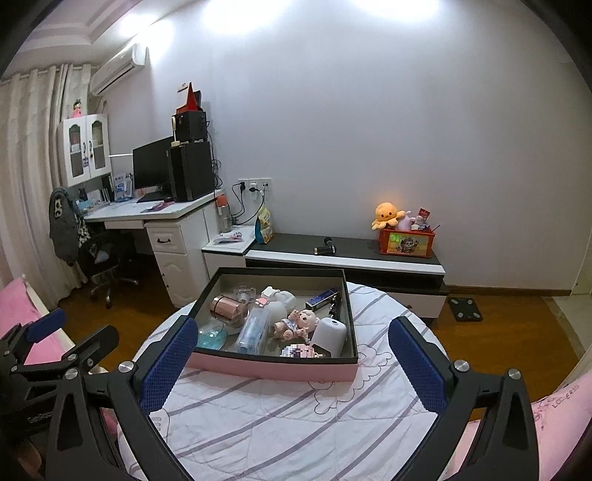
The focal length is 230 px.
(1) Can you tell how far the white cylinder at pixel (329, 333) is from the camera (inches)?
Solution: about 13.0 inches
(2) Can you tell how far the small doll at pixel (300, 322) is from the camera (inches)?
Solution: about 14.6 inches
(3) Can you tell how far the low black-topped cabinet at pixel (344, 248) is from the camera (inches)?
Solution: about 53.4 inches
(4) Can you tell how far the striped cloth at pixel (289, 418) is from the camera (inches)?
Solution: about 9.7 inches
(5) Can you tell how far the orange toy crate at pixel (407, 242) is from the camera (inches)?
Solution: about 47.6 inches
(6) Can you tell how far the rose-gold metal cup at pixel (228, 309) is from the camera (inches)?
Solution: about 14.2 inches
